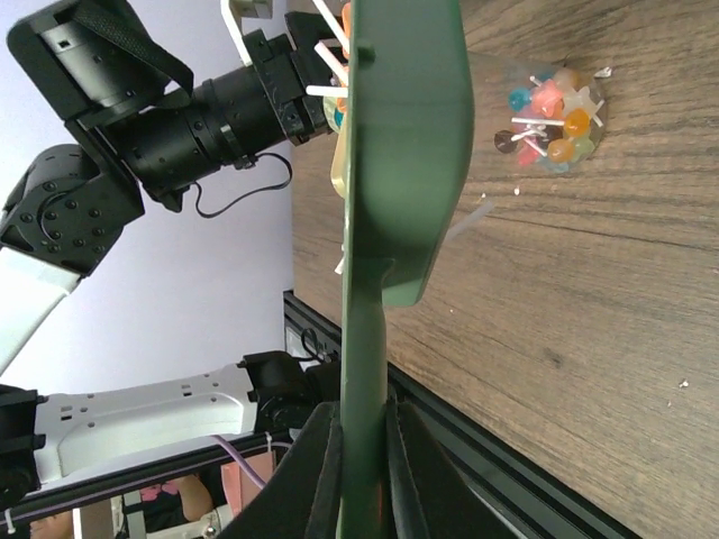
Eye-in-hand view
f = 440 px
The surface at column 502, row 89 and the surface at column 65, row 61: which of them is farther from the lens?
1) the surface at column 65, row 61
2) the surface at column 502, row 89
2)
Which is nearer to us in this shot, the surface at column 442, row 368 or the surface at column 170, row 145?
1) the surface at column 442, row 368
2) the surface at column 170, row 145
2)
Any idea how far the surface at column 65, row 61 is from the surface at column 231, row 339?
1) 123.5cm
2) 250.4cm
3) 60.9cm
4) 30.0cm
3)
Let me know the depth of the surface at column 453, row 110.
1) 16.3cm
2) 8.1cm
2)
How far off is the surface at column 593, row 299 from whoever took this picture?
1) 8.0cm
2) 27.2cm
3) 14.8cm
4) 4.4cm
2)
